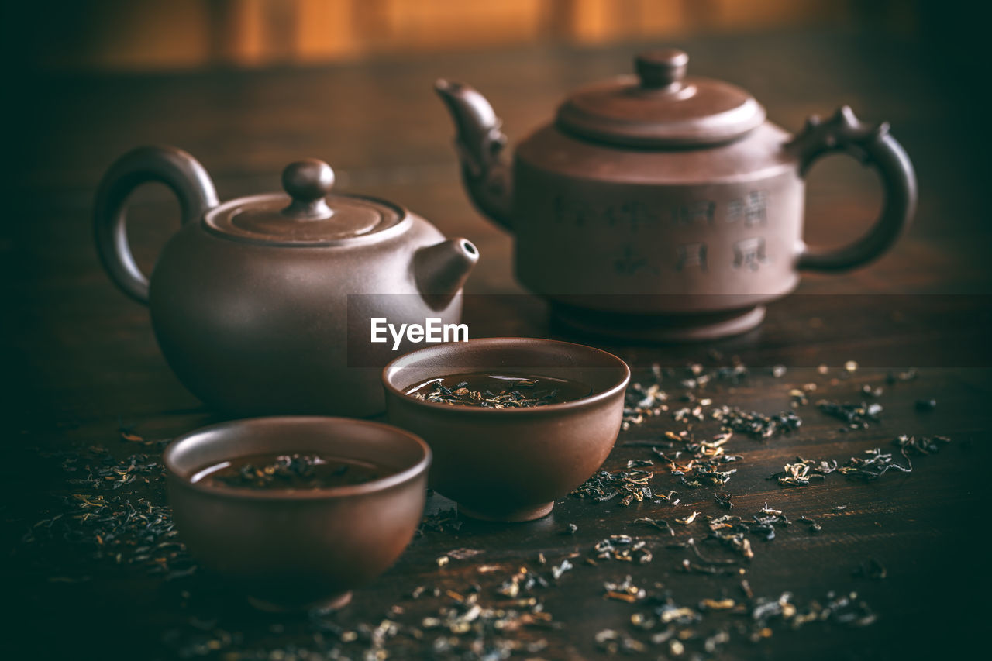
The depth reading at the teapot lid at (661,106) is 693 mm.
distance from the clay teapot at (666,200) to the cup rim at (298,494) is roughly 240 mm
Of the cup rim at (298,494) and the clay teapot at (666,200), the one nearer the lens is the cup rim.
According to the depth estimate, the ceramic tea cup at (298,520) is 488 mm from the camera.
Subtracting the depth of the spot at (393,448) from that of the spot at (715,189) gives 153 mm.
